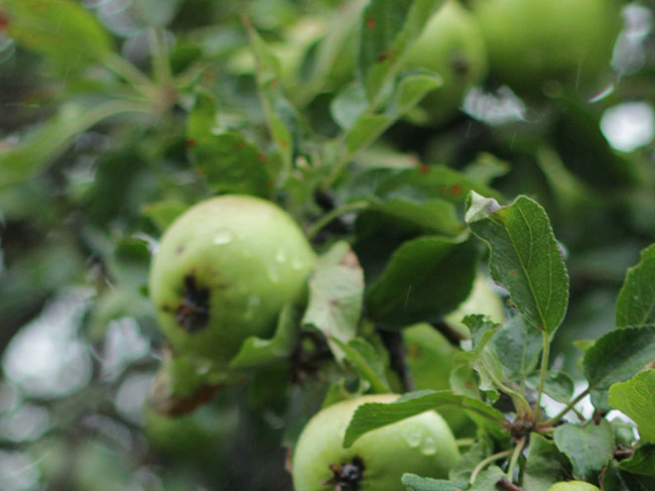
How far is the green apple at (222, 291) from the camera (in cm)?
88.6
